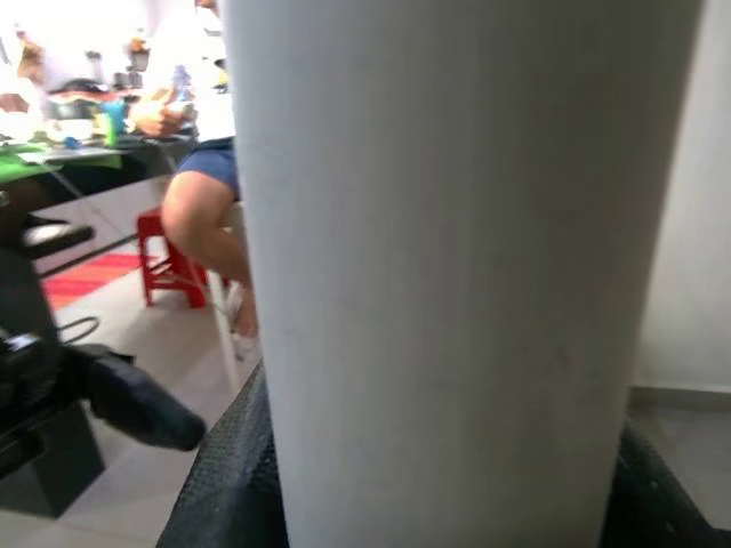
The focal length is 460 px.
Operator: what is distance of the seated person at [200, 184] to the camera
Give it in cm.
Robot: 104.2 cm
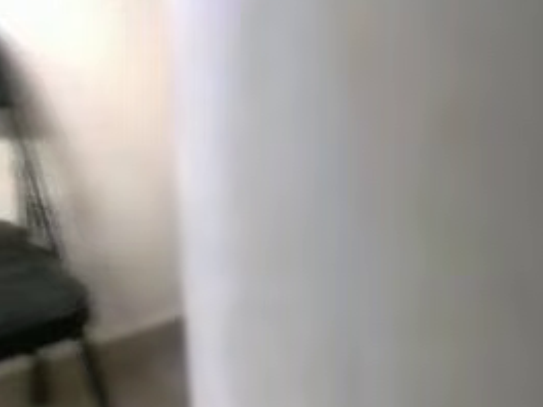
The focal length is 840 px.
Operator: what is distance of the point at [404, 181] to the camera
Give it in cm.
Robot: 4.0 cm
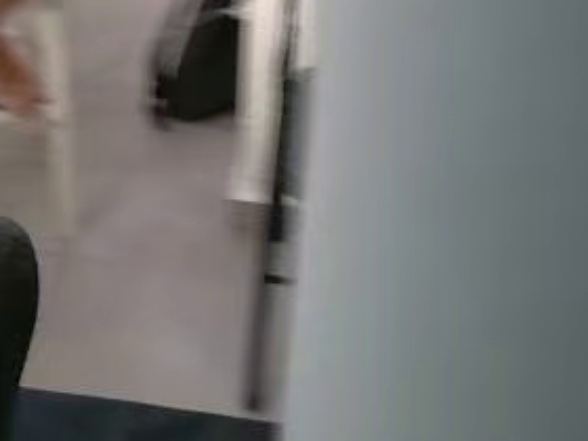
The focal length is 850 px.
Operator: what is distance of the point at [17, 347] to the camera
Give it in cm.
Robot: 8.7 cm
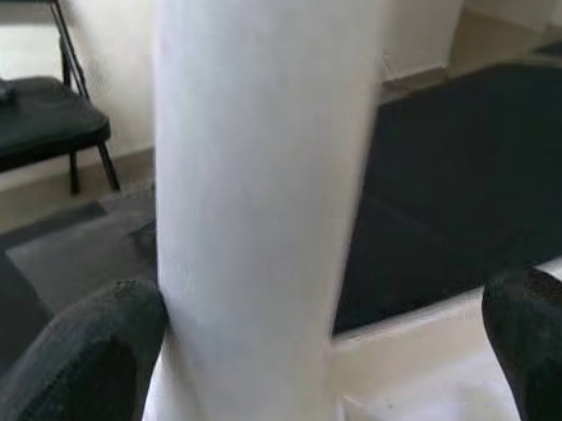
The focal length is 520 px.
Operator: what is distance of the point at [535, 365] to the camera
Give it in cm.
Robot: 8.1 cm
